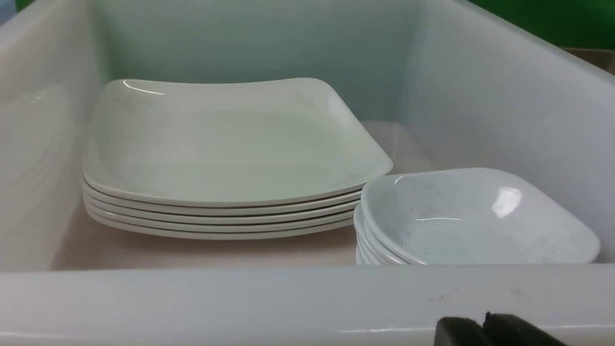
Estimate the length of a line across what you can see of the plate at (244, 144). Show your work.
Real size ≈ 22.2 cm
Opposite edges: (87, 144), (375, 141)
Size in the image = √((375 - 87)² + (144 - 141)²) = 288 px
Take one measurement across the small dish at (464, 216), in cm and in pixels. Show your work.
Real size ≈ 11.8 cm
Opposite edges: (363, 217), (572, 215)
Size in the image = √((572 - 363)² + (217 - 215)²) = 209 px
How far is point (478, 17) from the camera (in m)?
0.450
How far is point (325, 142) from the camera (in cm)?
46.3
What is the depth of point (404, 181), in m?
0.343
